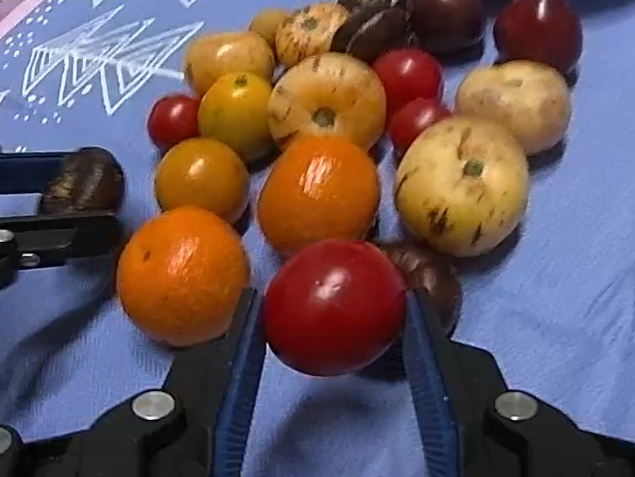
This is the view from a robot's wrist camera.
Which of the image's two halves, right or left, should you print if you want the yellow fruit near 463,177 out of the print?
Answer:
left
One statement says the yellow fruit near 463,177 is right of the image centre; another says it is left. Which should be accepted, the first or the second?
Answer:
the first
